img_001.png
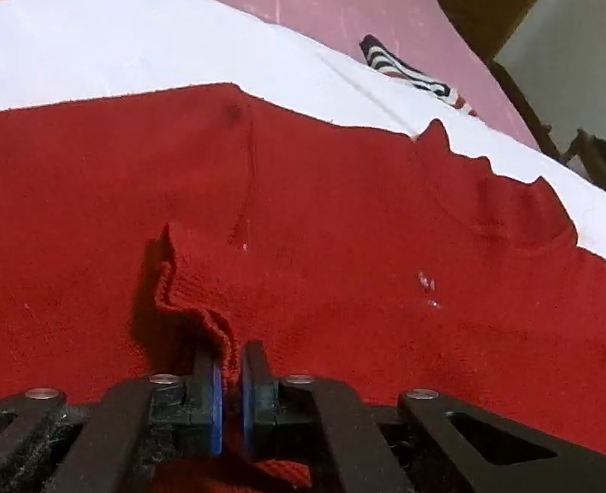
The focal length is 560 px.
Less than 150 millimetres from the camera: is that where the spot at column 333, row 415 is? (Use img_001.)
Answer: Yep
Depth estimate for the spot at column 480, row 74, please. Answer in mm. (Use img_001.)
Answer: Looks like 1260 millimetres.
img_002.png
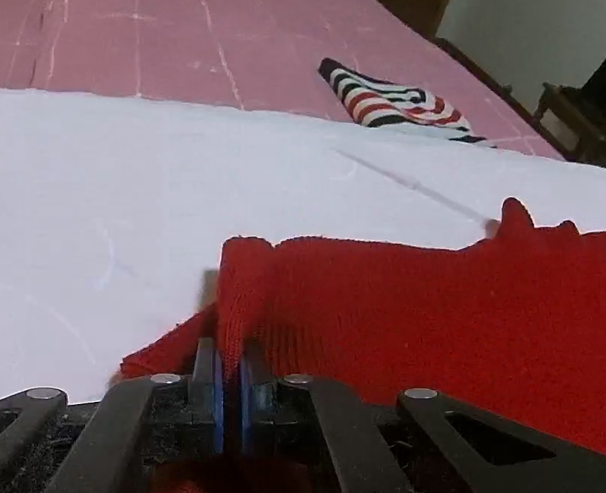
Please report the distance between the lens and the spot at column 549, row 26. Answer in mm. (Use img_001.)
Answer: 2913 millimetres.
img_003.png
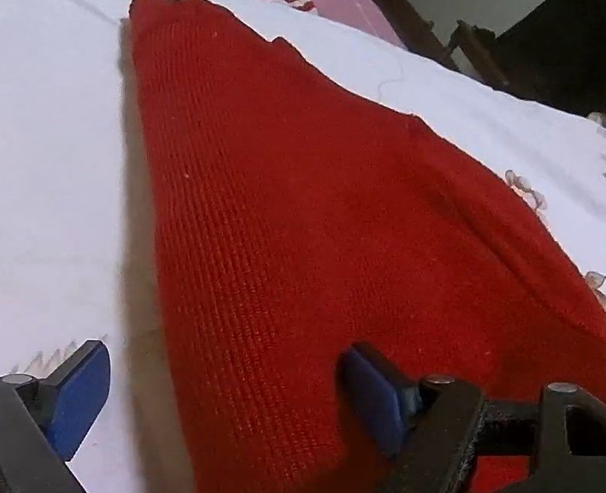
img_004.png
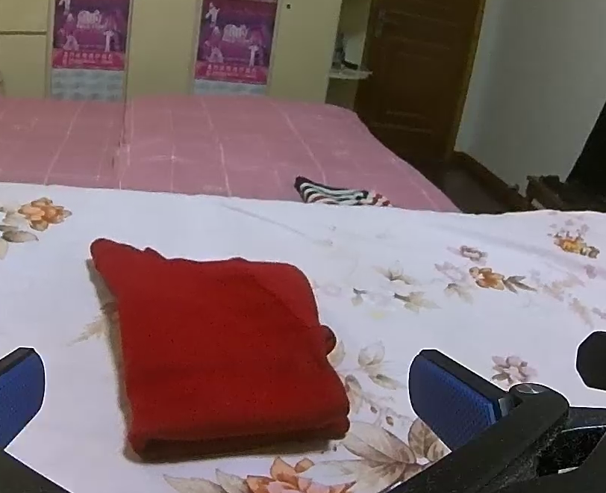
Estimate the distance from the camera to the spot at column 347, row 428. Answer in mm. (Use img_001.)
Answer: I'd estimate 87 millimetres.
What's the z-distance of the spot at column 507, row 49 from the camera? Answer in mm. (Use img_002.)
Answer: Estimated at 2757 millimetres.
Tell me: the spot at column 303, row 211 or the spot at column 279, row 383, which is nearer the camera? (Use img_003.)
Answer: The spot at column 279, row 383 is the nearer one.
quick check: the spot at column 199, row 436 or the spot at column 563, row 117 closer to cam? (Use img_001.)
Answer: The spot at column 199, row 436 is in front.
